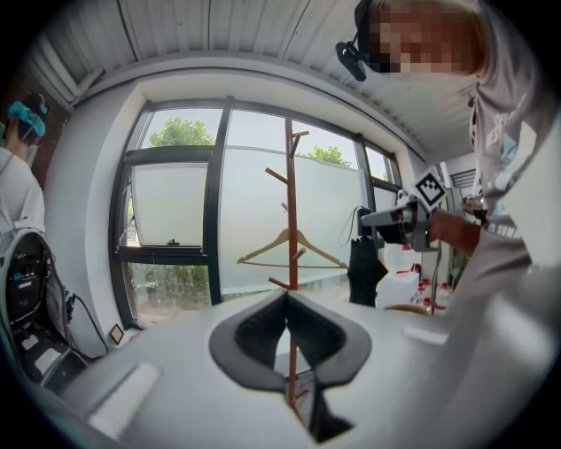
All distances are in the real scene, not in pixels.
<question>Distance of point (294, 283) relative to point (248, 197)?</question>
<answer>33 inches</answer>
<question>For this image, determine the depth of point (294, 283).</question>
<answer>18 inches</answer>
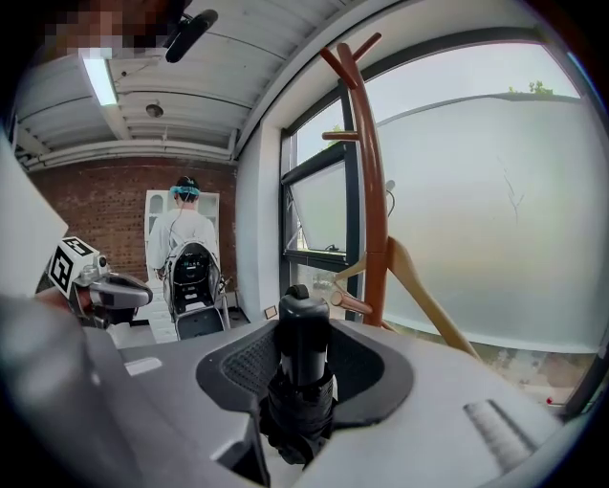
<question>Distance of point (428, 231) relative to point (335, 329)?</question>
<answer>31 inches</answer>
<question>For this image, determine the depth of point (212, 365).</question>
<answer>2 inches</answer>
